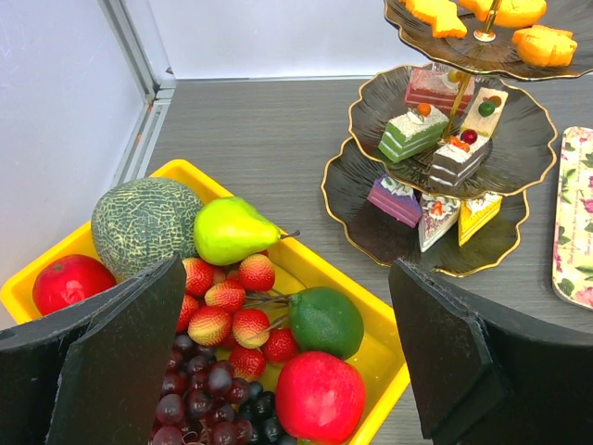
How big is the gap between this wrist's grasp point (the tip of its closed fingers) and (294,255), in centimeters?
24.0

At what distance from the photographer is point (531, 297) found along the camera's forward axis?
0.405 meters

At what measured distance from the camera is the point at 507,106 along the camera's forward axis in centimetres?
38.5

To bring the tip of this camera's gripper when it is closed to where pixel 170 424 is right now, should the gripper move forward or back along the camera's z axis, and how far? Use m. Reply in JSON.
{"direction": "forward", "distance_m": 0.119}

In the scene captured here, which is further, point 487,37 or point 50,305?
point 50,305

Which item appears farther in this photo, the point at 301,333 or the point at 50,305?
the point at 50,305

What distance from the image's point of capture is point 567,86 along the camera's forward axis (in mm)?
603

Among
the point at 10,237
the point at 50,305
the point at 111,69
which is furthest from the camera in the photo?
the point at 111,69

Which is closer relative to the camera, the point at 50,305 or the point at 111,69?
the point at 50,305

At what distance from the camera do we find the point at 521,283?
414mm

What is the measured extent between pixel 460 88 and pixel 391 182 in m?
0.135

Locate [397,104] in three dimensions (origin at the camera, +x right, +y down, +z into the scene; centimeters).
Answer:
(11.0, -13.1, 39.5)

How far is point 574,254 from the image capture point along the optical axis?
1.403 ft

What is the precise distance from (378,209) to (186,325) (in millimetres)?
273

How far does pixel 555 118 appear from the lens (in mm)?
563

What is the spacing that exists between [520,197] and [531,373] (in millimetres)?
444

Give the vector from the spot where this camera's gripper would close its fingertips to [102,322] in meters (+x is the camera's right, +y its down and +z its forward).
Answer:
(-0.042, 0.004, -0.066)

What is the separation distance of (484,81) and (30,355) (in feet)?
1.462

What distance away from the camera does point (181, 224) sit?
1.197ft

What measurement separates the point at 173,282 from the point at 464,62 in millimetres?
233

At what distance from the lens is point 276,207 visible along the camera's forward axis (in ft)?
1.614

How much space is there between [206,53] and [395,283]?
0.636 m

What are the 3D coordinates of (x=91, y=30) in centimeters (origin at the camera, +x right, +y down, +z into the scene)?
(-30.0, -28.3, 52.3)

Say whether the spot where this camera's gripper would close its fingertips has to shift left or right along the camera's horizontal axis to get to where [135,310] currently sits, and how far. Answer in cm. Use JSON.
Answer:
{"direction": "left", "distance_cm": 4.2}

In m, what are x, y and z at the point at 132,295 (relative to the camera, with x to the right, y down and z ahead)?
(-0.046, 0.020, 0.101)

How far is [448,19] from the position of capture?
279 millimetres

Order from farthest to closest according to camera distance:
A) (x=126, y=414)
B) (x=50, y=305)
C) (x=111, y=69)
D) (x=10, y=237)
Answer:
(x=111, y=69)
(x=10, y=237)
(x=50, y=305)
(x=126, y=414)
